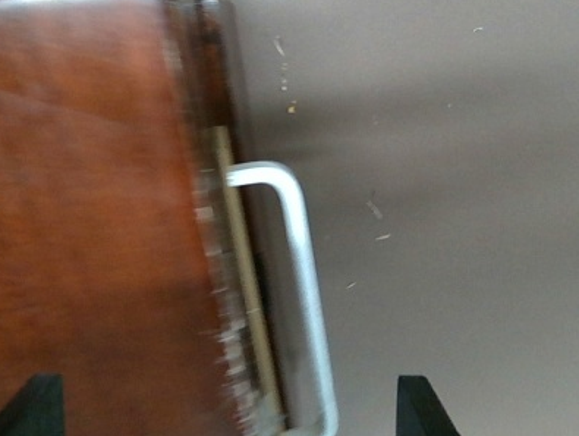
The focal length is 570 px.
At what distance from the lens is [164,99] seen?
197 millimetres

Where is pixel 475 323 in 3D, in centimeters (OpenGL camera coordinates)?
(15.1, -8.5, -47.6)

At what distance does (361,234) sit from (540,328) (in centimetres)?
17.3

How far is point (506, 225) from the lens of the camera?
0.445 m

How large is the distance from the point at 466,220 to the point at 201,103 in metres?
0.289

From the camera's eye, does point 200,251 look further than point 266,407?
No

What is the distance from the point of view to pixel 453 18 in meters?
0.387

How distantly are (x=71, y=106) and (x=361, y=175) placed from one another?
26.4 cm

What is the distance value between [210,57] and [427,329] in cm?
31.4

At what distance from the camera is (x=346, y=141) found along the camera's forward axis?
0.416 metres

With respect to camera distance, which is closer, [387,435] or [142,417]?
[142,417]

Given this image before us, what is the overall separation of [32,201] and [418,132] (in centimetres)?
28.6

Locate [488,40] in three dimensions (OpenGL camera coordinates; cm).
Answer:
(13.9, 12.4, -39.3)

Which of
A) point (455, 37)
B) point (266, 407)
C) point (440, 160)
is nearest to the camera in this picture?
point (266, 407)

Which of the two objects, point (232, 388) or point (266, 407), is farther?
point (266, 407)

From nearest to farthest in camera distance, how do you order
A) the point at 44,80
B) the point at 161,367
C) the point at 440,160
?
the point at 44,80
the point at 161,367
the point at 440,160

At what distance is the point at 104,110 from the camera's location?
198mm

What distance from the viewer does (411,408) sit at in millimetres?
136

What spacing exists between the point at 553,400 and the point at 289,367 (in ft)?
0.752

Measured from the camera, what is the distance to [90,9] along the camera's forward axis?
0.185 metres

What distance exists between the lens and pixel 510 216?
442mm

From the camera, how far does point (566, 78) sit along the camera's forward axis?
40.5 centimetres

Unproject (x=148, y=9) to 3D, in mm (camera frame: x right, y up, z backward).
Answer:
(-48, 71, -187)
